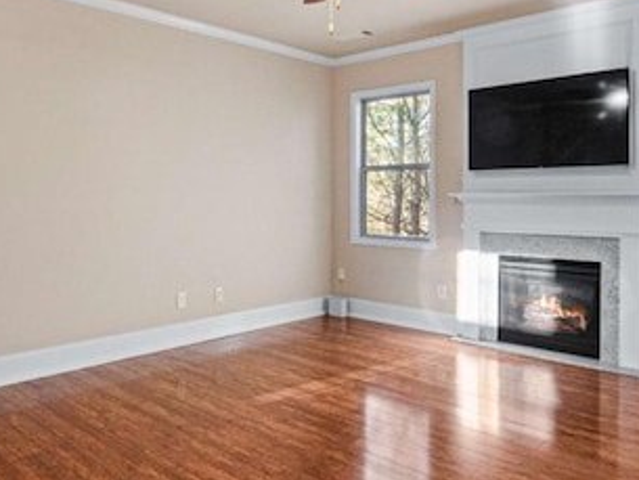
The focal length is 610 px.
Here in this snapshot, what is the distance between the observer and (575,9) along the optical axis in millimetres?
4736

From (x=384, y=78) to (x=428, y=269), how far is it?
1.92 meters

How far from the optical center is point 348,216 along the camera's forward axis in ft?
21.1

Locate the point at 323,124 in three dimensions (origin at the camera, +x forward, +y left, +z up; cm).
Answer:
(640, -3, 124)

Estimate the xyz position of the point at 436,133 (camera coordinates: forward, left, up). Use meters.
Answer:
(5.71, -1.08, 1.02)

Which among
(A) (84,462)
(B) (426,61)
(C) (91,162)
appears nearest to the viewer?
(A) (84,462)

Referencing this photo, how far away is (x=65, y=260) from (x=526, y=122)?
378 centimetres

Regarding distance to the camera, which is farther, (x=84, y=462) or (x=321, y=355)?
(x=321, y=355)

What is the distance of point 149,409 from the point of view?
12.0 ft

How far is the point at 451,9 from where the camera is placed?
4.76 metres

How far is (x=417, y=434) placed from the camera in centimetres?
340

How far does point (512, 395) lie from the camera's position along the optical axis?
162 inches

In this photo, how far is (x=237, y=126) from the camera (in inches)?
216

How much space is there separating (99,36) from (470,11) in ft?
9.54

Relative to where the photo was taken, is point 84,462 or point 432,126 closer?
point 84,462

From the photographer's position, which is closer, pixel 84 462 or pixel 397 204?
pixel 84 462

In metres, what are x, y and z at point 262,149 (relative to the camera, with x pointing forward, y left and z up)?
(5.75, 0.55, 0.88)

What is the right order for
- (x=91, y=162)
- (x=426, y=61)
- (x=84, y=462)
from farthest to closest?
(x=426, y=61) > (x=91, y=162) > (x=84, y=462)

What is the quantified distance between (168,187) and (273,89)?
1.56 m

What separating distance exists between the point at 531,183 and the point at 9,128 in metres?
4.03

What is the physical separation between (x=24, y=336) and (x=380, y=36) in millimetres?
3911

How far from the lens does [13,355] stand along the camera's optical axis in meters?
4.05

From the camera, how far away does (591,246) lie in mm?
4891
